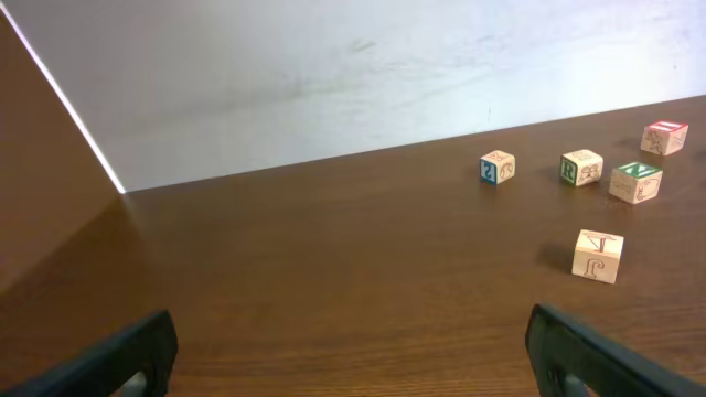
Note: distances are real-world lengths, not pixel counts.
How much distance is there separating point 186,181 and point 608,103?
2.462 feet

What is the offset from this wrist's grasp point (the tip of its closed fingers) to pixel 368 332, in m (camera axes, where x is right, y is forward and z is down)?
(0.014, 0.208, 0.079)

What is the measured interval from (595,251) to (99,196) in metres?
0.78

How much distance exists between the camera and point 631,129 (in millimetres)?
502

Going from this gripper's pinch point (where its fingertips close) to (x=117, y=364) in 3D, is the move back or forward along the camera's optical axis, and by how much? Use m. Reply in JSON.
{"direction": "back", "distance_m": 0.023}

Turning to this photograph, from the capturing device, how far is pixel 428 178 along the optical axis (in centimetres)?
50.7

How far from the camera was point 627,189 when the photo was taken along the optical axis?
0.37 metres

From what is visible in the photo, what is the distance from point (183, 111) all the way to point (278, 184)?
0.22 meters

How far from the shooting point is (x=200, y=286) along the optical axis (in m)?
0.41

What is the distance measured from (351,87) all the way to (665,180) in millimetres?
427

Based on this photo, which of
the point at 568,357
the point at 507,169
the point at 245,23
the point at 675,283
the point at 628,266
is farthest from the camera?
the point at 245,23

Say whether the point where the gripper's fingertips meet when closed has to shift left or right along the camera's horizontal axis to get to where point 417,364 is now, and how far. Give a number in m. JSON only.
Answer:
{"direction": "right", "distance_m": 0.049}

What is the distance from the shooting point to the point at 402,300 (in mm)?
327

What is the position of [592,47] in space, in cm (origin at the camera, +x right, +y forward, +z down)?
(35.1, 52.0, -22.3)

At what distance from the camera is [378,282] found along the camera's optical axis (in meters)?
0.35

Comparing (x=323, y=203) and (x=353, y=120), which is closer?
(x=323, y=203)

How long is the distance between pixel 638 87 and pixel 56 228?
3.128ft

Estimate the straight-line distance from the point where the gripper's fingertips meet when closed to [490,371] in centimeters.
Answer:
20.5

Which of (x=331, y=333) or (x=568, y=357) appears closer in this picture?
(x=568, y=357)

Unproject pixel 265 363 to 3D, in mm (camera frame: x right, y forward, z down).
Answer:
(-74, 299, 138)

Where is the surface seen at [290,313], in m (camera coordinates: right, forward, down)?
(-0.060, 0.342, 0.109)

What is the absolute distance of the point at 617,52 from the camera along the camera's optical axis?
0.52 metres

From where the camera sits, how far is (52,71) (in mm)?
604

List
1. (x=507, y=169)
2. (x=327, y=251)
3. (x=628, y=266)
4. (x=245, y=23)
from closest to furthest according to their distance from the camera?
(x=628, y=266) < (x=327, y=251) < (x=507, y=169) < (x=245, y=23)

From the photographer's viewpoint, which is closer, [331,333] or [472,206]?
[331,333]

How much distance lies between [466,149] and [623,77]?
259 mm

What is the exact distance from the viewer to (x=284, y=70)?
572 millimetres
